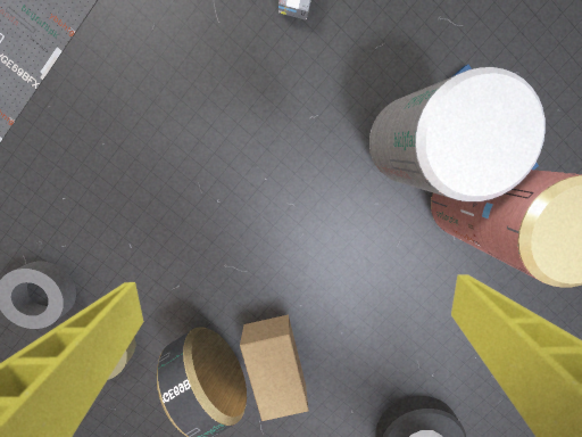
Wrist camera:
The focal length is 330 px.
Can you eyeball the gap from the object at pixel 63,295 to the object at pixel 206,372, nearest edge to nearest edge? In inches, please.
3.9 inches
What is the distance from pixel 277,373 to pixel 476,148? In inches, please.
9.4 inches
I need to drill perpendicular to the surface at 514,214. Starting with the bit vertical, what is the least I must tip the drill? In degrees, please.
90 degrees
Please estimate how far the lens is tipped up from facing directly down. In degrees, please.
12 degrees
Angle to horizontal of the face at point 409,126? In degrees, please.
90 degrees
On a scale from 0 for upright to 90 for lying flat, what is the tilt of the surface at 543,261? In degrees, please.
90 degrees
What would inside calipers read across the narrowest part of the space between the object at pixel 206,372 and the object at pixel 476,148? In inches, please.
8.3 inches
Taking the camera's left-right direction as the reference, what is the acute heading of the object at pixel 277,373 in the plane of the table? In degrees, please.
77 degrees
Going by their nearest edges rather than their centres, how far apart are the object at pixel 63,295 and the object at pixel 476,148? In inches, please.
11.7 inches
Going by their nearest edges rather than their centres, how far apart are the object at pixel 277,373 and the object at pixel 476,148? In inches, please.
6.3 inches
